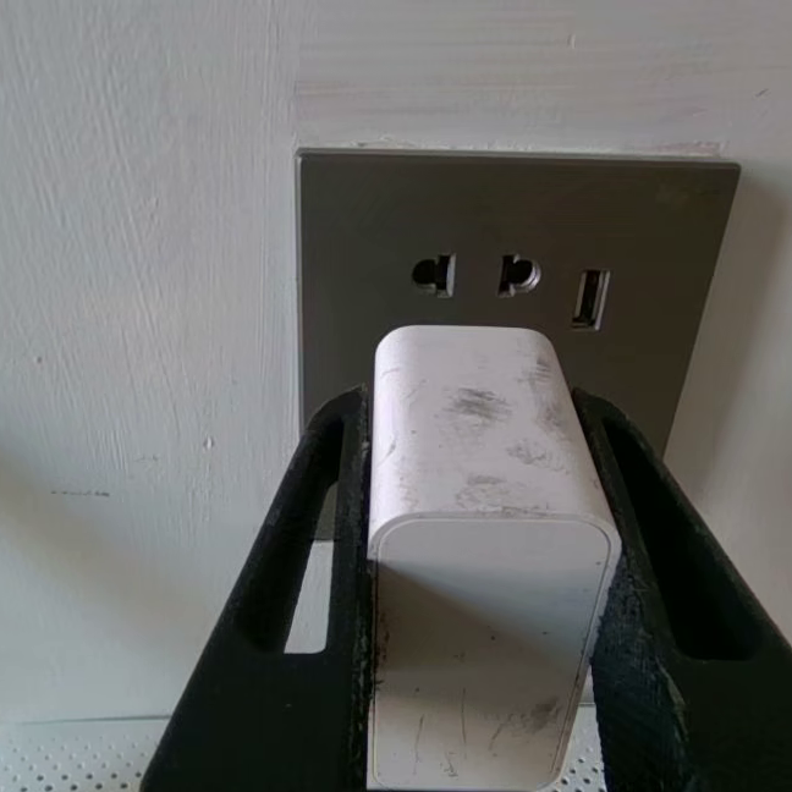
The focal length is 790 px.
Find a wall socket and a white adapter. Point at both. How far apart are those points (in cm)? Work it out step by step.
Wall socket: pixel (560, 246), depth ≈ 15.5 cm
White adapter: pixel (494, 545), depth ≈ 9.3 cm
Difference in the image plane ≈ 5.5 cm
Depth difference = 15.5 - 9.3 = 6.2 cm
Total distance = √(difference in the image plane² + depth difference²) = √(5.5² + 6.2²) = 8.3 cm
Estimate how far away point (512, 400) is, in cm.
11.0
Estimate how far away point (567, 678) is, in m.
0.107
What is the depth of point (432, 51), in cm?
14.1
